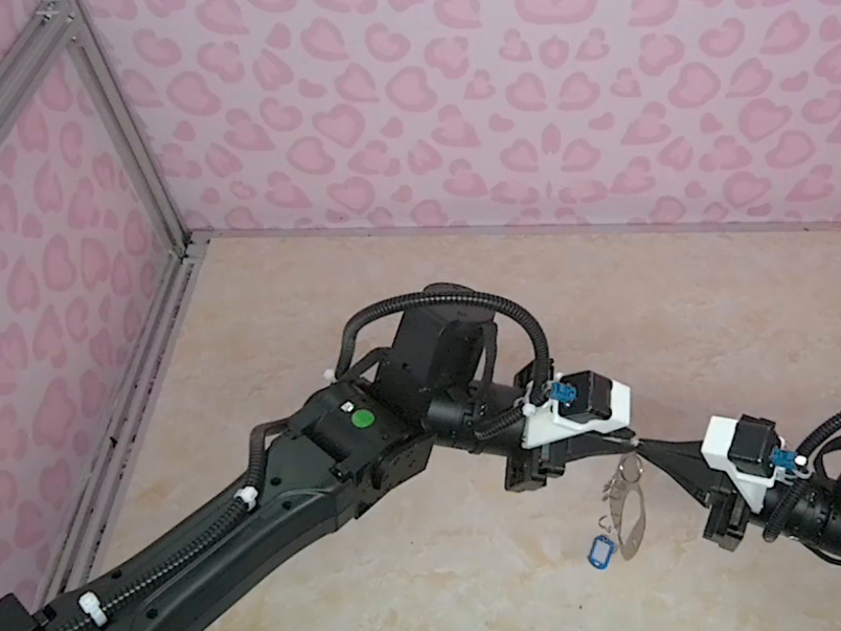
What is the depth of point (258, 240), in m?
1.234
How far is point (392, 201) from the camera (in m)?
1.219
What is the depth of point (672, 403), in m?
1.034
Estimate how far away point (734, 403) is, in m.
1.033
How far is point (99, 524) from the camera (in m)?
0.951
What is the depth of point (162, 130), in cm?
110.8
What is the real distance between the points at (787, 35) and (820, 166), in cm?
24.4
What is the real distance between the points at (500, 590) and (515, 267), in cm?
48.6
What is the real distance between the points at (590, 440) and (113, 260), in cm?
80.4
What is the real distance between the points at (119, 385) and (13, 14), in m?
0.500
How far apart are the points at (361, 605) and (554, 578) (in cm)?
21.8
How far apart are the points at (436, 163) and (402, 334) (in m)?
0.642
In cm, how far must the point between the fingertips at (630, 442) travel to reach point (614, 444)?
2.8
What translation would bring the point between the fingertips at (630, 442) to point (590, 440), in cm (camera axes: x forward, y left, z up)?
-4.0, 3.8, 0.9
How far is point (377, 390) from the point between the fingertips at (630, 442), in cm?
22.3
